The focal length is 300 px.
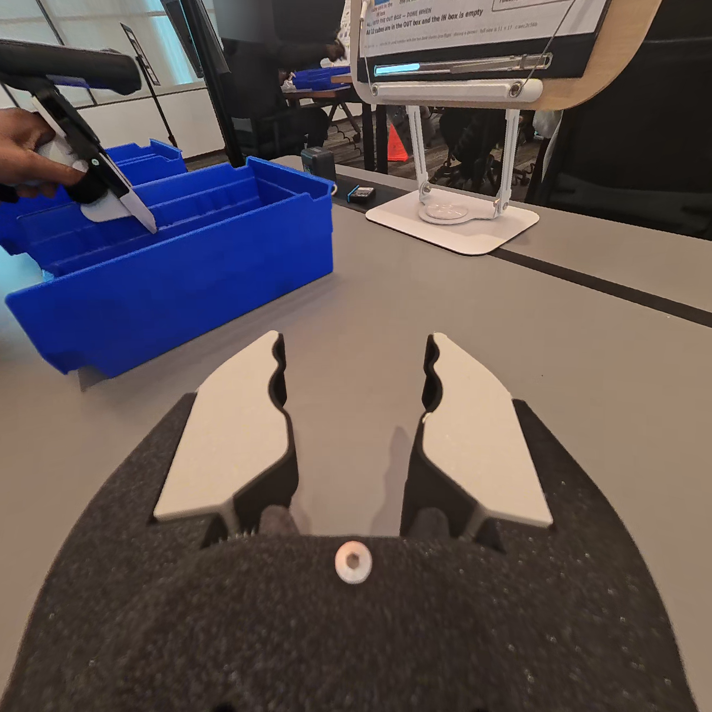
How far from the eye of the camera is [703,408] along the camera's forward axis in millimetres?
208

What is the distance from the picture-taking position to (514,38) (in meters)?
0.275

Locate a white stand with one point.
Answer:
(455, 219)

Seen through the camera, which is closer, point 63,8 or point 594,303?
point 594,303

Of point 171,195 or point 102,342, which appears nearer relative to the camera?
point 102,342

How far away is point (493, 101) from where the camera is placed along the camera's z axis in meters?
0.306

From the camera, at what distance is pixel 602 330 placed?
0.879 feet

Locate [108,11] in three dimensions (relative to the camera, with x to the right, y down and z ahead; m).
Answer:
(-2.764, -3.843, 3.331)

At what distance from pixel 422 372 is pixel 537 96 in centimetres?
28.2

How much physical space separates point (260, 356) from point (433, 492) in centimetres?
7.1

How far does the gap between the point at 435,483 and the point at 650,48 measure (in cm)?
112.5

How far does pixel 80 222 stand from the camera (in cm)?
35.1

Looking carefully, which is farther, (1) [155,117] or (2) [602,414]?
(1) [155,117]

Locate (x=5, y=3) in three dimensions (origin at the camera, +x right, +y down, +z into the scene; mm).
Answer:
(-3423, -3445, 2916)

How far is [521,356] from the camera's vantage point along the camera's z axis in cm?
25.6

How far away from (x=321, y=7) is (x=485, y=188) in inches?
71.26

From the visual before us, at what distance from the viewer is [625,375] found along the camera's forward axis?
23.3cm

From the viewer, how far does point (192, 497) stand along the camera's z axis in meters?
0.062
